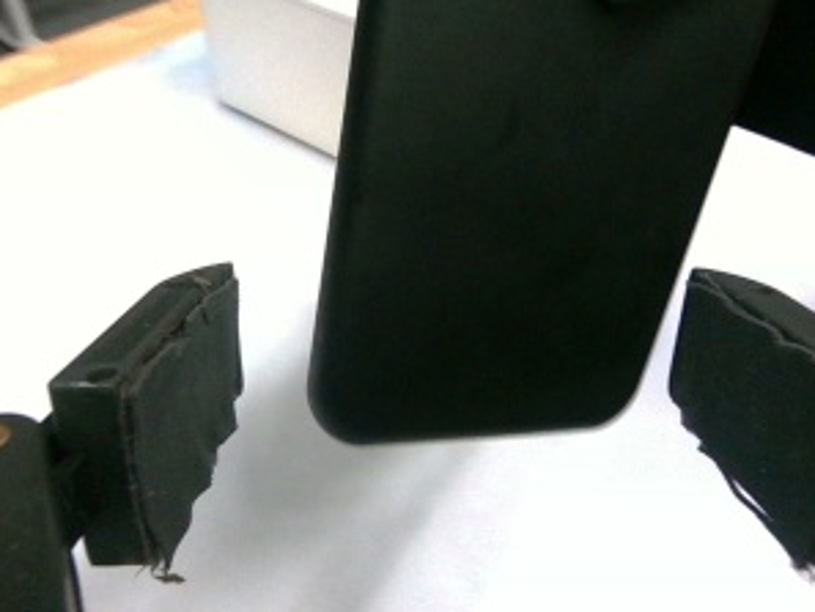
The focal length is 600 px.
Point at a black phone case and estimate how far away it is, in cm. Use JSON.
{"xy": [541, 97], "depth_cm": 8.2}
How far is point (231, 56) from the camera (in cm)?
35.2
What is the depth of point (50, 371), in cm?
24.5
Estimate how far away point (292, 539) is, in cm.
21.0
